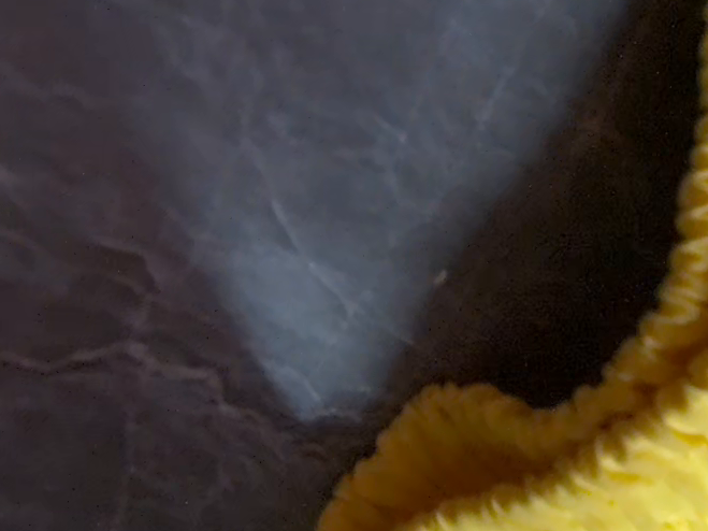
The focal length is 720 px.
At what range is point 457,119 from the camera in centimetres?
8.3

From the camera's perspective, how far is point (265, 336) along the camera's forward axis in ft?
0.275

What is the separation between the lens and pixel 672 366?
0.307ft

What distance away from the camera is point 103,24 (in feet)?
0.203

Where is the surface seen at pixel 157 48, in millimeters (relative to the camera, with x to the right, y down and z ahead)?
(-18, -18, 65)

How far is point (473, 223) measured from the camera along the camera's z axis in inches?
3.59

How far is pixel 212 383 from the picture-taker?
83 mm

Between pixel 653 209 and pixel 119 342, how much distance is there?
0.076 meters

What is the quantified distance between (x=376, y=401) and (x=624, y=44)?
5.3cm

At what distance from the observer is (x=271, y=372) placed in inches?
3.39

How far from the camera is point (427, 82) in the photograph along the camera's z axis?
79 mm

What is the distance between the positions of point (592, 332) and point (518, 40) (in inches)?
1.89

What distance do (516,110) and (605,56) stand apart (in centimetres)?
1.4

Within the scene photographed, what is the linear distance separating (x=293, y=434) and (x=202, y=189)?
3.4 centimetres

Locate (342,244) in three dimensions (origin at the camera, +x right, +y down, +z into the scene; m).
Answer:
(-0.001, -0.002, 0.083)

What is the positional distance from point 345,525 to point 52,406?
0.042m

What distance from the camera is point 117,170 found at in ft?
0.222

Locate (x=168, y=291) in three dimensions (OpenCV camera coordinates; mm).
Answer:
(-19, 3, 76)
